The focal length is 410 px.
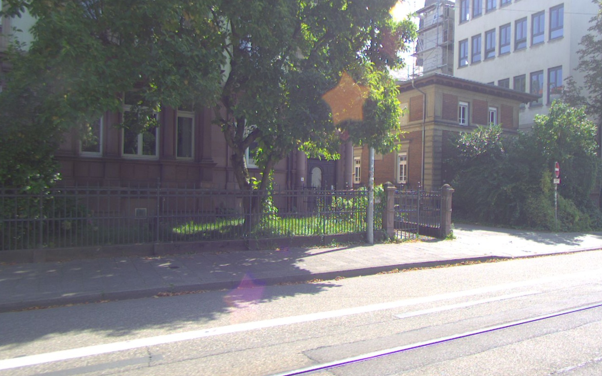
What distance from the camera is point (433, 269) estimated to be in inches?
348

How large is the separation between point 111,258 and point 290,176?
964cm

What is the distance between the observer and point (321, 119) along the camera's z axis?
9.06 m

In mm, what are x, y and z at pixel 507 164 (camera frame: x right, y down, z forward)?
(9565, -1036, 18871)

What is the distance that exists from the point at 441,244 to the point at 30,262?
9633 millimetres

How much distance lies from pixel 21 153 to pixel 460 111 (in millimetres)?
22820

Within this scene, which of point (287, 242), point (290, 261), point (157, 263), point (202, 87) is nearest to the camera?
point (202, 87)

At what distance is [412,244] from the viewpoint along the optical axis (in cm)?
1138

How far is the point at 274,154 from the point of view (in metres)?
11.7

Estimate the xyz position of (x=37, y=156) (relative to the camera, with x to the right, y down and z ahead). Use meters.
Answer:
(-5.13, -0.59, 8.26)

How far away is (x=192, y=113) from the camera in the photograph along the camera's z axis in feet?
45.2

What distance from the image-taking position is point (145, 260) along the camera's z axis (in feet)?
28.0

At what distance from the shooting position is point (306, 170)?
17.9 m

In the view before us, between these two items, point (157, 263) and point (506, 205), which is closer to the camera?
point (157, 263)

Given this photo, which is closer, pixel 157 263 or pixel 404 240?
pixel 157 263

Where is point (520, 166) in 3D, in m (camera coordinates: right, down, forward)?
(9.71, -0.93, 18.02)

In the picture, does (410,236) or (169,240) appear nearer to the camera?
(169,240)

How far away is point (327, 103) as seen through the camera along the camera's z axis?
907 cm

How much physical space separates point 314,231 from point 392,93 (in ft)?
13.5

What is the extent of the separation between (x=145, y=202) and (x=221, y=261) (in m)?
5.38

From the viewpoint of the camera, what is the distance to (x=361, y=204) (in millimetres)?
11943

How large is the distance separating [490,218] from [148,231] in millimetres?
14917

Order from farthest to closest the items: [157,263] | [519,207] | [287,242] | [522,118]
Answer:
[522,118], [519,207], [287,242], [157,263]
